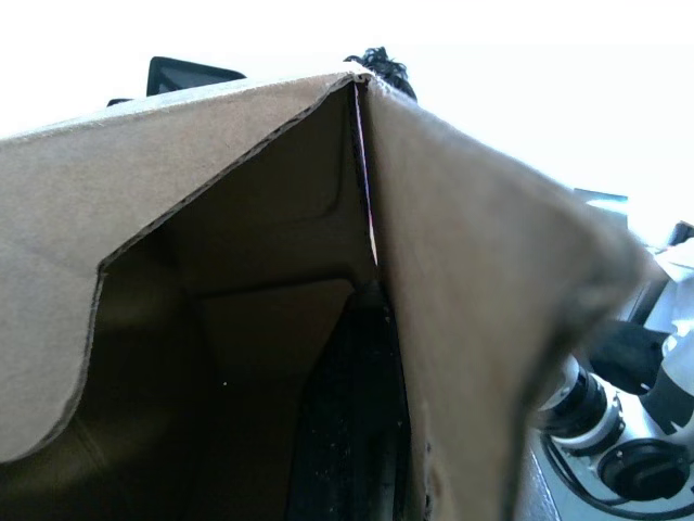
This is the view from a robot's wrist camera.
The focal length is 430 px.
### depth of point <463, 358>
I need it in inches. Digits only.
2.5

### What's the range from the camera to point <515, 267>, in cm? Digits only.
5.1

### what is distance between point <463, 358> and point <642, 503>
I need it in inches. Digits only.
14.4

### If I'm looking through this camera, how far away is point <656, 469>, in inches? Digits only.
11.7

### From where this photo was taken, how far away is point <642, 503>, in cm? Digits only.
31.4

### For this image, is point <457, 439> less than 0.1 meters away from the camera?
yes

